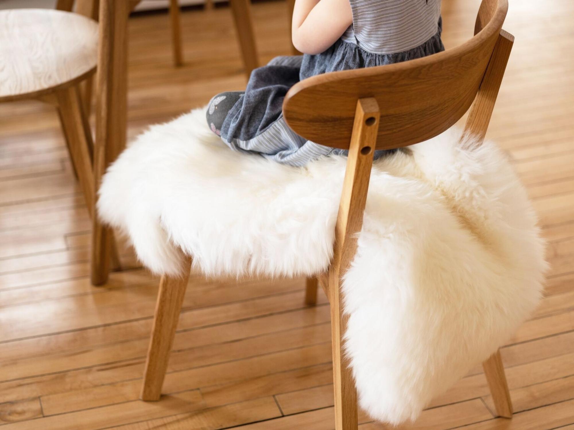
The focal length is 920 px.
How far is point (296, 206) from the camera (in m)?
1.649
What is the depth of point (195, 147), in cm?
185.1
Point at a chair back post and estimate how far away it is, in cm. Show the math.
Position in the image: (489, 90)
Edge pixels: (473, 141), (507, 32)
Apparent size = sqrt((507 - 473)^2 + (141 - 32)^2) = 114 px
True size ≈ 20.4 cm
Depth = focal length * true size / apparent size = 920 * 20.4 / 114 = 164.6 cm
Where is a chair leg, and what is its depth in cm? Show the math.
Position in the image: (81, 153)
Edge pixels: (65, 89), (115, 268)
Apparent size = sqrt((115 - 65)^2 + (268 - 89)^2) = 186 px
True size ≈ 45.0 cm
Depth = focal length * true size / apparent size = 920 * 45.0 / 186 = 222.6 cm
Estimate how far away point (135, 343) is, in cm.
218.7
